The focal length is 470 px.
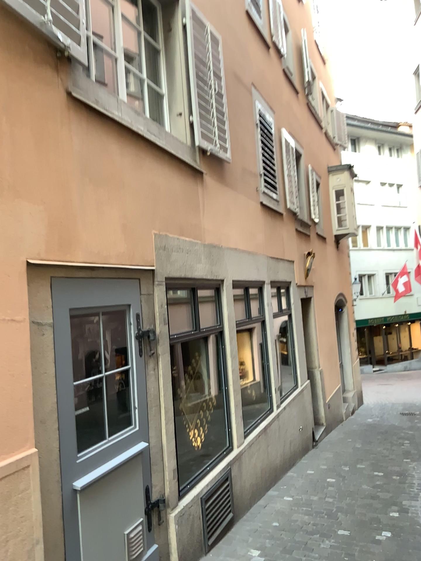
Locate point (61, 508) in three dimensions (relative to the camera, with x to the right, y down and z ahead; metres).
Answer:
(-0.75, 1.15, 2.34)

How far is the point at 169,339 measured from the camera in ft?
12.3

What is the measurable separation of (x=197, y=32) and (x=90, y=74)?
210cm

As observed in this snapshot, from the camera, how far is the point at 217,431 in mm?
4434

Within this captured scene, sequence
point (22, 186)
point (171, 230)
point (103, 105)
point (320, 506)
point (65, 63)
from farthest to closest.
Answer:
point (320, 506)
point (171, 230)
point (103, 105)
point (65, 63)
point (22, 186)

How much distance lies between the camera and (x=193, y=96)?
430cm

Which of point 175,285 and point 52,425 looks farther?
point 175,285

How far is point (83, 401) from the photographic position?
2697 millimetres

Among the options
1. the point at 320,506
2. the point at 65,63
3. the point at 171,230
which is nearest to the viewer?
the point at 65,63

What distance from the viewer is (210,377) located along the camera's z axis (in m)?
4.41

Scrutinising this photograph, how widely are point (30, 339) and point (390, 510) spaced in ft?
12.8

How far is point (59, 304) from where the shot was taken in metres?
2.44

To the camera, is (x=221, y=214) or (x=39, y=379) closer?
(x=39, y=379)

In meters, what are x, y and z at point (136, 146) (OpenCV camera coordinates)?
(-0.53, -0.94, 3.32)

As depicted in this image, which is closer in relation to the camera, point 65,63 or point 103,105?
point 65,63

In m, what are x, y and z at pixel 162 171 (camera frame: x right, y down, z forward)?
(-0.38, -0.84, 3.66)

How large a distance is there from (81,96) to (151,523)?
2.76 metres

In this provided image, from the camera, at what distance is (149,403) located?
3238mm

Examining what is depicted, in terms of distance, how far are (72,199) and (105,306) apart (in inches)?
27.2

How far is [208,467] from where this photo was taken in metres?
4.06

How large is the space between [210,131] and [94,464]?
326 centimetres

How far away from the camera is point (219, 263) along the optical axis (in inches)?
181

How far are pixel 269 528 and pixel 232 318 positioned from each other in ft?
6.38
